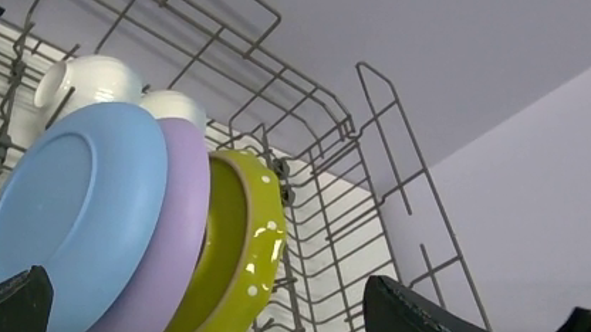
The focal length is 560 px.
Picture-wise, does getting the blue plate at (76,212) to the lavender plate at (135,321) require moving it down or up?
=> down
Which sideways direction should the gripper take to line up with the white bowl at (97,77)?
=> left
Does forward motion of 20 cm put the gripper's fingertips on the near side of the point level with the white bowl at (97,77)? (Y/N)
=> Y
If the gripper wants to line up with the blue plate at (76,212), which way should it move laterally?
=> left
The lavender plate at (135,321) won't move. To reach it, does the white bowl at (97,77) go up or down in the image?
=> down
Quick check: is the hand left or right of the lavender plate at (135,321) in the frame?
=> right
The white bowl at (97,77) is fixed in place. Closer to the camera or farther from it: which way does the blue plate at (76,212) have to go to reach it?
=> farther
